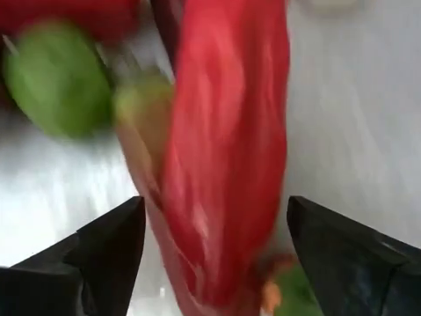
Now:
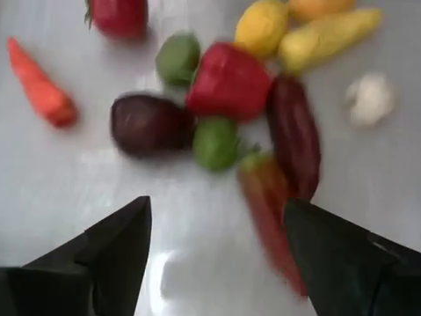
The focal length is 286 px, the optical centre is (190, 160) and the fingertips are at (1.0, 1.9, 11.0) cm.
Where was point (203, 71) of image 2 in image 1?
out of view
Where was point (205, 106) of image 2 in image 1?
[14, 9]
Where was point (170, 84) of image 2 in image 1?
out of view
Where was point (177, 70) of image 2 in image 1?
out of view
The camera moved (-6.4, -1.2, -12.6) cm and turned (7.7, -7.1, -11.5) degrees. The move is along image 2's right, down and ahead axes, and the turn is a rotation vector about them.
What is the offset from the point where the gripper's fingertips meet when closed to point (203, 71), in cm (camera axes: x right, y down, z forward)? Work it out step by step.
Match in image 1: out of view, so can't triangulate
Depth ≈ 25.4 cm
Right of the camera = (x - centre x) × depth / focal length = (203 - 190) × 25.4 / 286 = 1.2 cm
Down from the camera = (y - centre y) × depth / focal length = (71 - 160) × 25.4 / 286 = -7.9 cm
Offset = (right, down, depth) - fingertips = (1.2, -7.9, 25.4) - (1.0, 1.9, 11.0) = (0.2, -9.8, 14.4) cm
Is that point where the fingertips would close? no
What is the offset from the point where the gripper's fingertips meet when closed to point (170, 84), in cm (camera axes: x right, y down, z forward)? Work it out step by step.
Match in image 1: out of view, so can't triangulate
Depth ≈ 30.0 cm
Right of the camera = (x - centre x) × depth / focal length = (170 - 190) × 30.0 / 286 = -2.1 cm
Down from the camera = (y - centre y) × depth / focal length = (84 - 160) × 30.0 / 286 = -8.0 cm
Offset = (right, down, depth) - fingertips = (-2.1, -8.0, 30.0) - (1.0, 1.9, 11.0) = (-3.1, -9.9, 19.0) cm
Is that point where the fingertips would close? no
